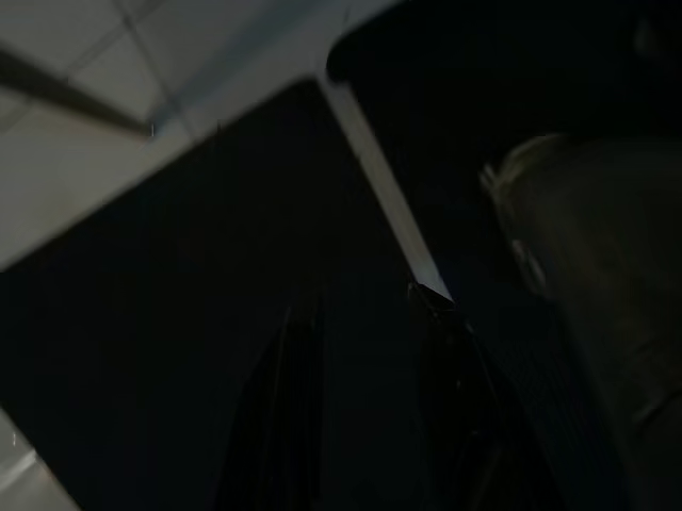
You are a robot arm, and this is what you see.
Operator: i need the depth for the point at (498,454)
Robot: Approximately 6.7 centimetres.
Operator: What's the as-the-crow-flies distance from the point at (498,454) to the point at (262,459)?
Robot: Approximately 3.7 centimetres.
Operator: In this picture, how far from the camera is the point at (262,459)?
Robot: Approximately 6.4 centimetres.
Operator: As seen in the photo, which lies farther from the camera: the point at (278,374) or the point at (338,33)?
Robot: The point at (338,33).
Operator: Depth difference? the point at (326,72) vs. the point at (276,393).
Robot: Approximately 37.4 centimetres.
